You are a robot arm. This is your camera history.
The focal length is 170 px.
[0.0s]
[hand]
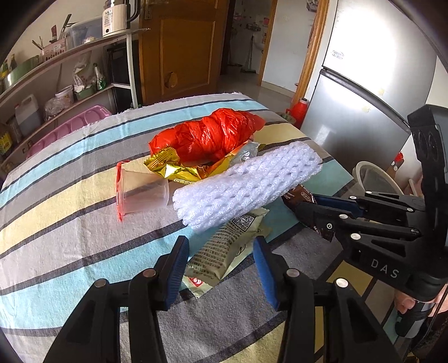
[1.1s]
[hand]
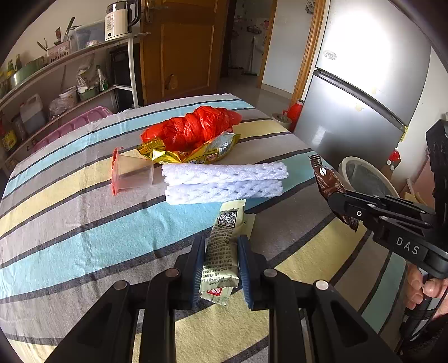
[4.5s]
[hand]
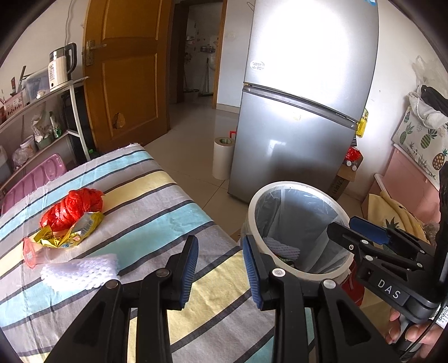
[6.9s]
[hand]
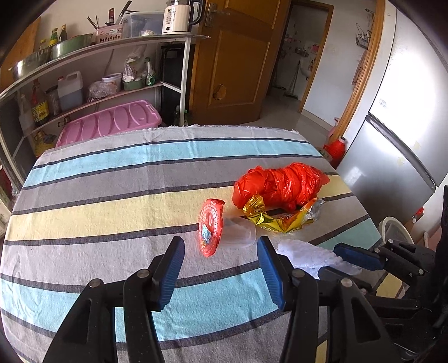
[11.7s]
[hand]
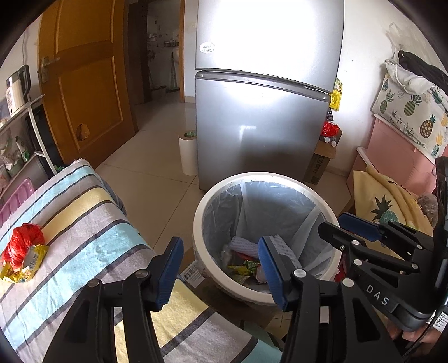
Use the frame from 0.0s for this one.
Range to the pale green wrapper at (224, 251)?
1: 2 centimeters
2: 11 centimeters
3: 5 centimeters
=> 2
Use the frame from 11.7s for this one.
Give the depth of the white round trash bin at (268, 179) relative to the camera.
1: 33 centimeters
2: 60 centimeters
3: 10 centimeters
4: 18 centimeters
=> 1
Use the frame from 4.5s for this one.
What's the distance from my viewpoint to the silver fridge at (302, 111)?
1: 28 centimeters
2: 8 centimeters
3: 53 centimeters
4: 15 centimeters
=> 3
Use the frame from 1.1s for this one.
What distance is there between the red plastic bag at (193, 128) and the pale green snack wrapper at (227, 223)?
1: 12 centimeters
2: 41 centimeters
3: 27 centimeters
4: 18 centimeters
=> 1
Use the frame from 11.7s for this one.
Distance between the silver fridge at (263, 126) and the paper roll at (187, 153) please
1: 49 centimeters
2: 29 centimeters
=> 1
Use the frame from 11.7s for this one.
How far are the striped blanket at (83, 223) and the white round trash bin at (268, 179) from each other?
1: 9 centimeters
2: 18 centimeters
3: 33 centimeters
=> 3
